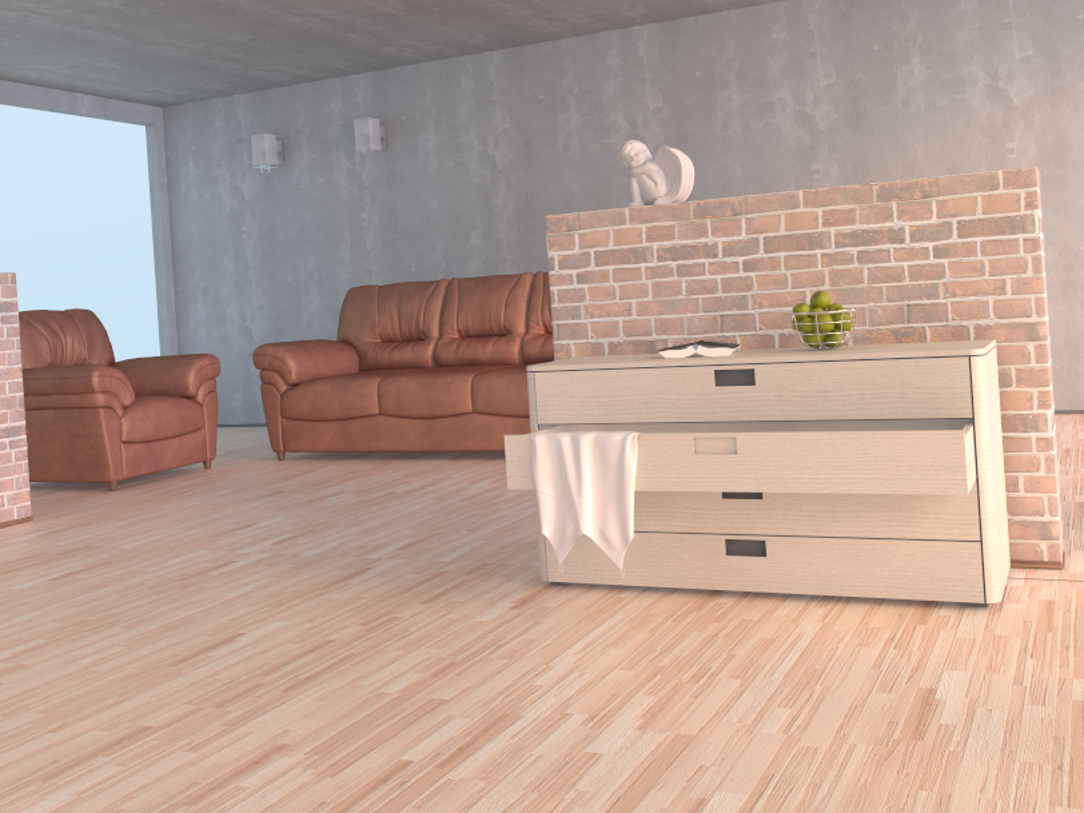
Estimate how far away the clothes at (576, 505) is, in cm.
297.4
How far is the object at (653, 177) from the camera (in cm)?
365.9
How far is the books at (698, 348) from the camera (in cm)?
322.6
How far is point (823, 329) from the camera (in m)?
3.08
